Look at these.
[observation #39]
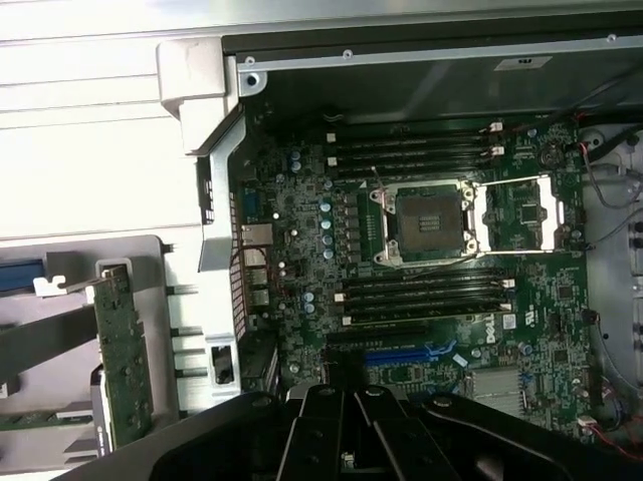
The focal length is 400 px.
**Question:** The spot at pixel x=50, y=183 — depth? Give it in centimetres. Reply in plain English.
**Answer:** Looks like 36.7cm.

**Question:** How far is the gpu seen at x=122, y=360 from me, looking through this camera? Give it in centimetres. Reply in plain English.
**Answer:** Estimated at 31.3cm.

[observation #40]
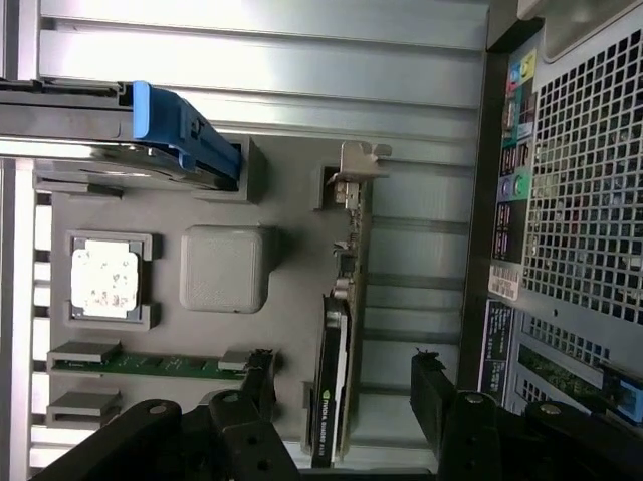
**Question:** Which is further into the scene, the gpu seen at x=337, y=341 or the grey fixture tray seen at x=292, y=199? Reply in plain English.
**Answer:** The grey fixture tray is farther.

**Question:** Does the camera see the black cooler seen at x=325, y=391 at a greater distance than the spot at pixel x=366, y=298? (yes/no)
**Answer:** no

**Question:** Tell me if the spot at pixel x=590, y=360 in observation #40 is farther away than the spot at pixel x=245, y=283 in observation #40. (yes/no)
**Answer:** yes

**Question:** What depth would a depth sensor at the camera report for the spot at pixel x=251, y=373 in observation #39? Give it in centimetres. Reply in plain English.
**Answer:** The camera is 25.3cm from the spot at pixel x=251, y=373 in observation #39.

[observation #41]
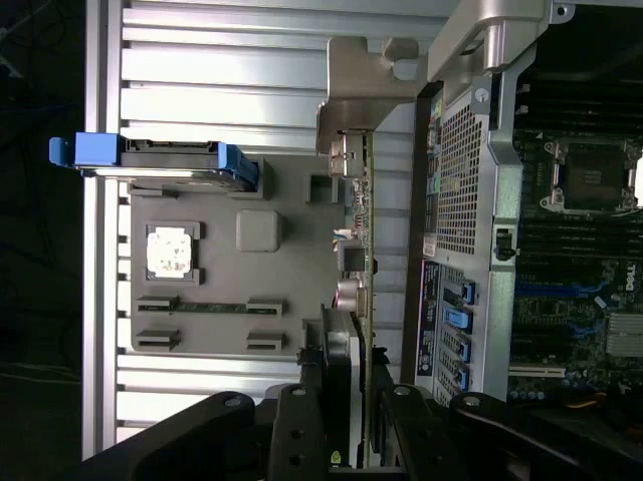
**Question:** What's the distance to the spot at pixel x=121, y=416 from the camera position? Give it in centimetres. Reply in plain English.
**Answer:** Its depth is about 42.6cm.

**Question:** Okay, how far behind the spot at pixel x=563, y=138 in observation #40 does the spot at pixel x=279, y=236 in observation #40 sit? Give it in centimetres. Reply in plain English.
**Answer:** The spot at pixel x=279, y=236 in observation #40 is 8.0cm farther back.

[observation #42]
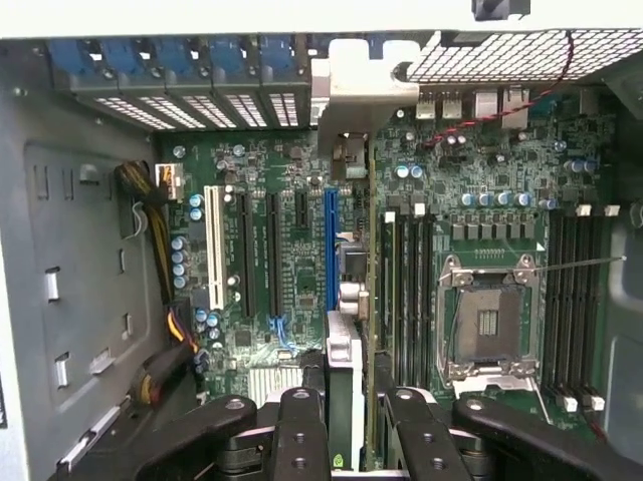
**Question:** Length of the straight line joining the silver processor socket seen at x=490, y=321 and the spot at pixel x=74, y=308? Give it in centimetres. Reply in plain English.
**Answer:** It comes to 26.8cm.

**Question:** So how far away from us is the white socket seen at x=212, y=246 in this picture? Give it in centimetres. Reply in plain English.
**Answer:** The white socket seen at x=212, y=246 sits about 27.1cm away.

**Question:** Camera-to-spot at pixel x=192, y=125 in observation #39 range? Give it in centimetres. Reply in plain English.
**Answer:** 20.3cm.

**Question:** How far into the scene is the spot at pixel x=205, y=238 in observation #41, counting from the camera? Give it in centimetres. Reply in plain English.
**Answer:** Depth: 40.7cm.

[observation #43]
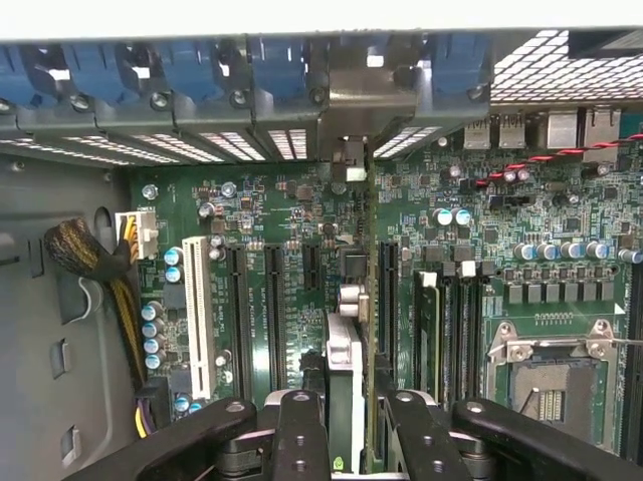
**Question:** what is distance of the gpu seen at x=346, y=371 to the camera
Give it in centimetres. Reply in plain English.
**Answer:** I'd estimate 12.4cm.

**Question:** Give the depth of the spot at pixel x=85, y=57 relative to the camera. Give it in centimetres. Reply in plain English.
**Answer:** 8.5cm or so.

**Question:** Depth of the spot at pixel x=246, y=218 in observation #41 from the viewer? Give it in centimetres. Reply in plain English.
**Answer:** Roughly 26.7cm.

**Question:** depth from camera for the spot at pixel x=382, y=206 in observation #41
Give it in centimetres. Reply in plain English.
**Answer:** Estimated at 41.1cm.

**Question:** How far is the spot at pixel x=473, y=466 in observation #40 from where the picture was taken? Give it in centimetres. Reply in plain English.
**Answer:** The camera is 7.3cm from the spot at pixel x=473, y=466 in observation #40.

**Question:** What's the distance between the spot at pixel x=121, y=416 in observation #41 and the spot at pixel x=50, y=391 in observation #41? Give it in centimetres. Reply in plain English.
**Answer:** Best guess: 121.3cm.

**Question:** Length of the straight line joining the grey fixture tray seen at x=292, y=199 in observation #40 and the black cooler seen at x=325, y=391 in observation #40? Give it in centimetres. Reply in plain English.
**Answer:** Looks like 12.9cm.

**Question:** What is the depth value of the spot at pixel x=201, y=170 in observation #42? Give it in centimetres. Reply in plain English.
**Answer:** The depth is 27.8cm.

